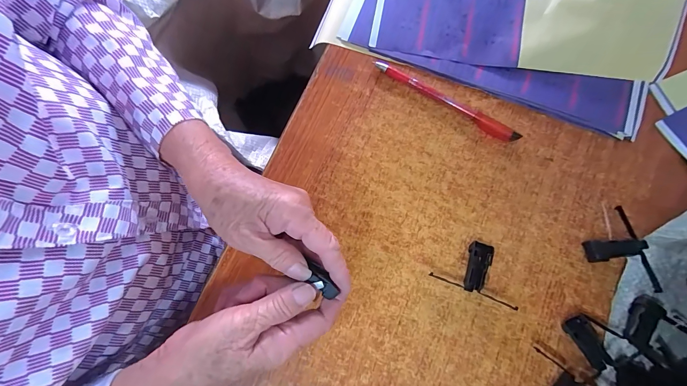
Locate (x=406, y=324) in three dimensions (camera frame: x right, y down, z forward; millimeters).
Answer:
(62, 129, 304)

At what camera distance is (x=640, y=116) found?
1.127 feet

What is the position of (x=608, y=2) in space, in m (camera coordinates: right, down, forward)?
(0.279, -0.201, 0.328)

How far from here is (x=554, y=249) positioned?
31.7 centimetres

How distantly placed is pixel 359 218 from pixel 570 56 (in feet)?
0.938

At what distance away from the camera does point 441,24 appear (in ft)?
1.180

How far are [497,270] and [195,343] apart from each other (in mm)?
277

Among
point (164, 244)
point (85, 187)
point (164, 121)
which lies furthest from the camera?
point (164, 244)

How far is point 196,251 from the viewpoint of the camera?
1.108 ft

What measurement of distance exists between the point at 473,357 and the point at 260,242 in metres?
0.232

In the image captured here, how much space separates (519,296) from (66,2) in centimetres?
47.1

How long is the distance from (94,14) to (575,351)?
52.4 cm

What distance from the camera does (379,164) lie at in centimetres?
33.8

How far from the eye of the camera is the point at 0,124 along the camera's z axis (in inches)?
6.70

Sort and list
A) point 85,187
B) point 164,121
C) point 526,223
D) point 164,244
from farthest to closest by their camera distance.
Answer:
1. point 526,223
2. point 164,244
3. point 164,121
4. point 85,187

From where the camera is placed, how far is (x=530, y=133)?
341mm

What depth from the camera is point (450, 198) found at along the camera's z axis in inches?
12.94

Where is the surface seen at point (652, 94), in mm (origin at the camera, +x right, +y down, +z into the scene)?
(348, -111, 351)

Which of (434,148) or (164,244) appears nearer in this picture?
(164,244)

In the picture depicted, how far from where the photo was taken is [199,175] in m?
0.233

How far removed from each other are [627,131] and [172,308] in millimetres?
521

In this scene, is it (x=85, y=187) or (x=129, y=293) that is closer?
(x=85, y=187)

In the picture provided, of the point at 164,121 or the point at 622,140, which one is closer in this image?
the point at 164,121
